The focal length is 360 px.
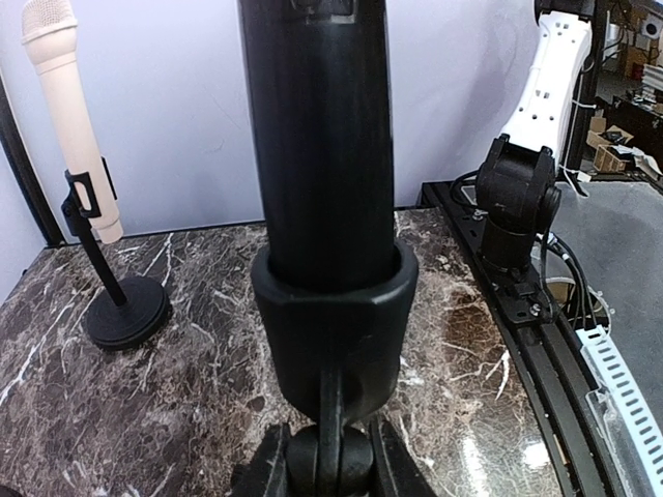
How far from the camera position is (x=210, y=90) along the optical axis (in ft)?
1.53

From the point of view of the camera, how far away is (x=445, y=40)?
433 millimetres

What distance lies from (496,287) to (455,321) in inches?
2.64

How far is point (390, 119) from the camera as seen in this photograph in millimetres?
72

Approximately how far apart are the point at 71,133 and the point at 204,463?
0.29 meters

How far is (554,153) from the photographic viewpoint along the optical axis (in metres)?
0.29

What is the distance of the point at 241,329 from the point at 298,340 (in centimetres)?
29.3

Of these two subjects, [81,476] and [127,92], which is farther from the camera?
[127,92]

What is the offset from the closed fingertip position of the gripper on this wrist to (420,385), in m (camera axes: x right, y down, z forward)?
(0.083, 0.065, 0.197)

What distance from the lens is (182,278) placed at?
434 mm

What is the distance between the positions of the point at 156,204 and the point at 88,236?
285mm

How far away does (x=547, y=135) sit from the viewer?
0.29 meters

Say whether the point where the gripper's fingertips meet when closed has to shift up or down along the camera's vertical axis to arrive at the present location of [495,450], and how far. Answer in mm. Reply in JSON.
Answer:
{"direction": "down", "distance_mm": 106}

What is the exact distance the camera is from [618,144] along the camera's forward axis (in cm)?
219.0

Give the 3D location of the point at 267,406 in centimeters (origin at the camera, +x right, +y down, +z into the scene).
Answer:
(-4.8, 13.6, 28.7)

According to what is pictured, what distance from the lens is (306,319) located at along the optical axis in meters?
0.08

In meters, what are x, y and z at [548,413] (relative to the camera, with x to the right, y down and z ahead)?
(0.199, 0.144, 0.247)

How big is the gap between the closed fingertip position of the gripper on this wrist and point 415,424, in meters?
0.20

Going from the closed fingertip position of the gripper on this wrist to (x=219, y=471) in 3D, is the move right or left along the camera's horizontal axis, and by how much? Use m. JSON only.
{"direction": "left", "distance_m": 0.086}

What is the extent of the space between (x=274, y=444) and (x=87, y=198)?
0.943ft

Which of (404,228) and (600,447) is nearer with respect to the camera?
(600,447)

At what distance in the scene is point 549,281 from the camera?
362 millimetres

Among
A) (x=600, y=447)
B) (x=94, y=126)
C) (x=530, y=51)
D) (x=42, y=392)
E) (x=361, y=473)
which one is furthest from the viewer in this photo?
(x=94, y=126)

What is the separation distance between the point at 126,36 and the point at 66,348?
17.21 inches

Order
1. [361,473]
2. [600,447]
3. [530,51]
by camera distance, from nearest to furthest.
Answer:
[361,473] < [600,447] < [530,51]

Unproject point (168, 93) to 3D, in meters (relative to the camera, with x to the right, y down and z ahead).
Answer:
(-0.232, -0.234, 0.464)

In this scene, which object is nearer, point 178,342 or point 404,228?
point 178,342
